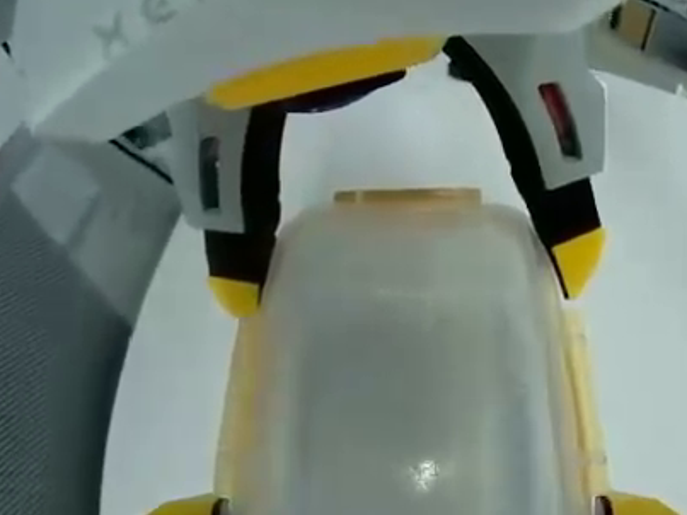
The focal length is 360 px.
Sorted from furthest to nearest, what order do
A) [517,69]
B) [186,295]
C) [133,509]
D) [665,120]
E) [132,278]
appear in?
[665,120]
[132,278]
[186,295]
[133,509]
[517,69]

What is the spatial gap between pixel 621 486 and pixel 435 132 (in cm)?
30.9

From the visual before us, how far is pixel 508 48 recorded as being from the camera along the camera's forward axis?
6.7cm

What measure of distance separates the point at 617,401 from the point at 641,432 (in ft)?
0.077

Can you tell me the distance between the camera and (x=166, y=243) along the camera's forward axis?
1.021 feet

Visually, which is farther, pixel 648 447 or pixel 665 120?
pixel 665 120

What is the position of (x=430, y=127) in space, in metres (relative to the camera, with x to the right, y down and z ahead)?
(0.076, -0.126, 0.320)

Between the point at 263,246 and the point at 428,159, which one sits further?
the point at 428,159

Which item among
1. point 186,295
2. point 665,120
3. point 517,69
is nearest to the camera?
point 517,69

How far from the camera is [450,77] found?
15.56 inches

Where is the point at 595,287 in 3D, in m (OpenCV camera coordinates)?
(0.156, 0.013, 0.186)

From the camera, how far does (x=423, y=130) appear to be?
1.042 feet

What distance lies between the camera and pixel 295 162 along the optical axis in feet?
1.031

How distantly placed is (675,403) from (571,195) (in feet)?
0.522

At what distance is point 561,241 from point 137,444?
24.8cm

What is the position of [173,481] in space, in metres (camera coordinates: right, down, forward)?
(-0.105, 0.119, 0.161)

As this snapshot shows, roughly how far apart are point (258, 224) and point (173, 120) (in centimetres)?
4.7

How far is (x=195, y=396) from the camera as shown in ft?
0.630

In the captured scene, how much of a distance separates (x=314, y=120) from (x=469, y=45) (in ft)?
1.032

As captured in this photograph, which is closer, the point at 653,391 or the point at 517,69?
the point at 517,69

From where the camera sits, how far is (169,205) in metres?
0.324

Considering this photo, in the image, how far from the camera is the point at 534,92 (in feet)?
0.237

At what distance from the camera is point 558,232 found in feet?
0.325
